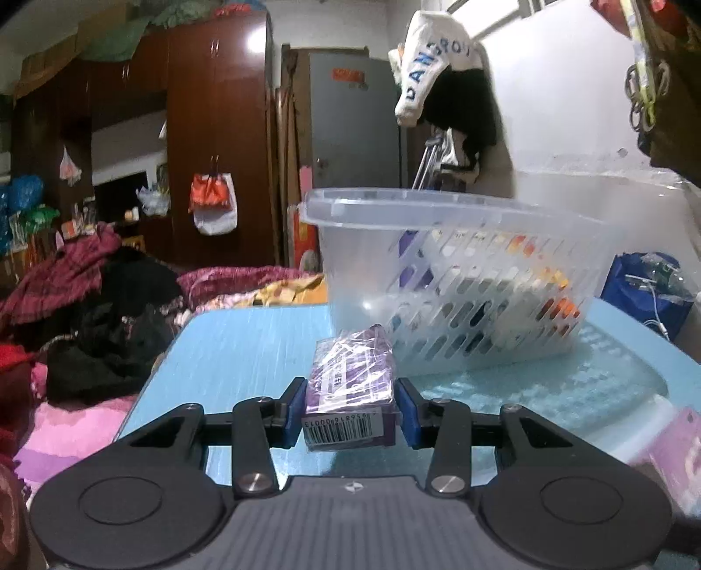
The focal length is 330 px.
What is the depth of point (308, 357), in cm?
27.2
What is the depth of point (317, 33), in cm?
216.3
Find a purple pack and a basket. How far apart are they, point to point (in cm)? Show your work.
Purple pack: at (351, 408), depth ≈ 12.3 cm
Basket: at (468, 282), depth ≈ 21.1 cm
Difference in the image plane ≈ 9.8 cm
Depth difference = 21.1 - 12.3 = 8.8 cm
Distance = √(difference in the image plane² + depth difference²) = √(9.8² + 8.8²) = 13.2 cm
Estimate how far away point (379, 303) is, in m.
0.21
